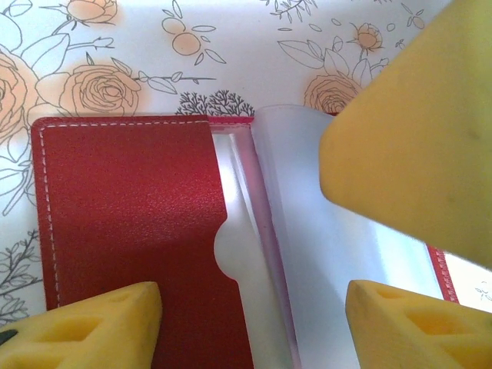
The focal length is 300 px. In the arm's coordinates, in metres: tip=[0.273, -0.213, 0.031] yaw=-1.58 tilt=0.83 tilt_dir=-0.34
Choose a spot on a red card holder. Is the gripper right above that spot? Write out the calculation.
Red card holder: at (132, 211)
Spot straight below the gripper: (240, 293)
Error right in the picture: about -0.039 m
Error up in the picture: about 0.027 m
Picture right, in the arm's axes = (cos(yaw), sin(yaw)) = (cos(-1.58), sin(-1.58)) = (-0.009, -1.000)
Picture up, in the arm's axes = (-sin(yaw), cos(yaw)) = (1.000, -0.009)
Move = error right * picture right + error up * picture up = -0.039 * (-0.009, -1.000) + 0.027 * (1.000, -0.009) = (0.027, 0.039) m
New position = tip + move = (0.273, -0.213) + (0.027, 0.039) = (0.300, -0.174) m
Length of the move = sqrt(0.027^2 + 0.039^2) = 0.047 m
Lined up (within 0.02 m)? 0.047 >= 0.02, so no
